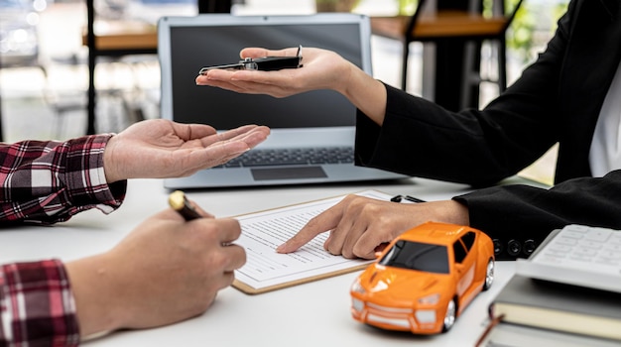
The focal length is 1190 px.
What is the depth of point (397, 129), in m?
1.826
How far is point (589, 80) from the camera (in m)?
1.898
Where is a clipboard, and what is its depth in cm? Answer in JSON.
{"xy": [292, 263], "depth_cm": 150.5}
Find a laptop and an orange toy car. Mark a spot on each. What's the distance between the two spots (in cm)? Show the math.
Laptop: pixel (289, 118), depth ~ 206.1 cm
Orange toy car: pixel (425, 279), depth ~ 128.0 cm
Difference in the image plane ~ 26.4 cm
Depth difference = 206.1 - 128.0 = 78.1 cm
Distance = sqrt(difference in the image plane**2 + depth difference**2) = sqrt(26.4**2 + 78.1**2) = 82.4 cm
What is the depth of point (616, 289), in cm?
124.7
